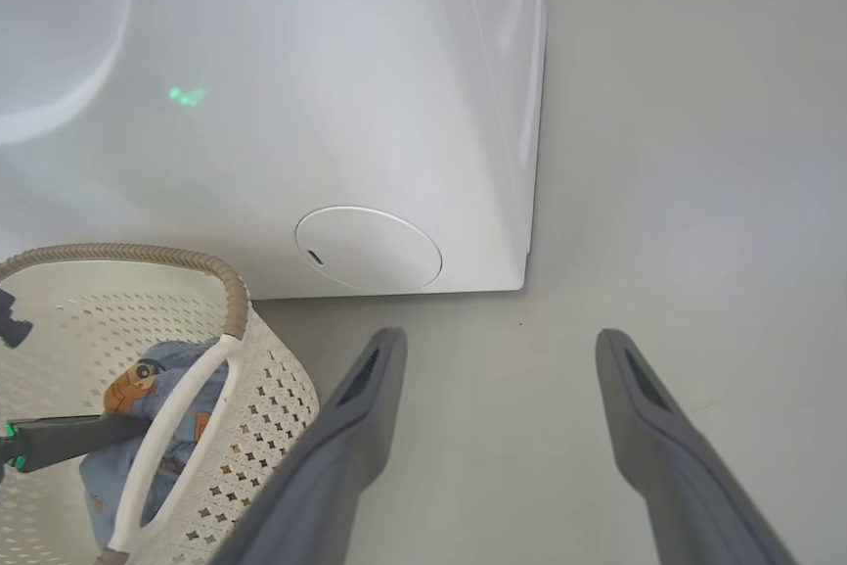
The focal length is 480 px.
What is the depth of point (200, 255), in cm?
30.2
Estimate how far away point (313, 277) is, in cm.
38.7
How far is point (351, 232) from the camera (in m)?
0.327
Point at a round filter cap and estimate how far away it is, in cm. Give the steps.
Position in the image: (370, 248)
Endpoints: (296, 226), (439, 273)
Span in pixels = √((439 − 296)² + (273 − 226)²) = 151 px
Physical span ≈ 10.6 cm
Depth = focal length × physical span ÷ span in pixels = 480 × 10.6 ÷ 151 = 33.7 cm
